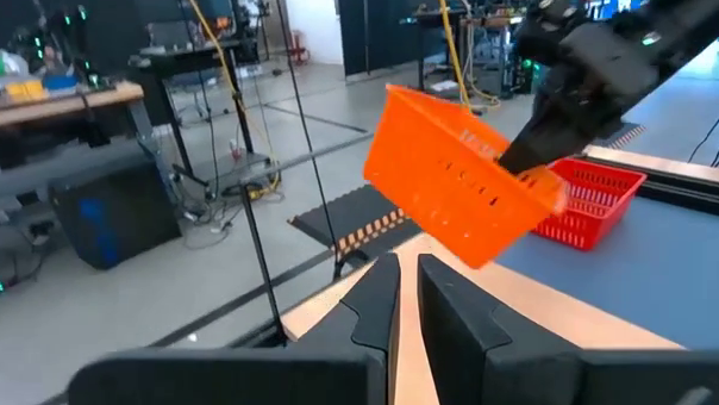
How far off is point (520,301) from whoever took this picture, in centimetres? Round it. 34
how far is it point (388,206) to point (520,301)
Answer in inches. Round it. 77
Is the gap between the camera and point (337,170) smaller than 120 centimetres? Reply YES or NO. NO.
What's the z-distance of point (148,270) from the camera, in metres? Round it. 1.97
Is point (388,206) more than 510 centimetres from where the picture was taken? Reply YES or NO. NO.
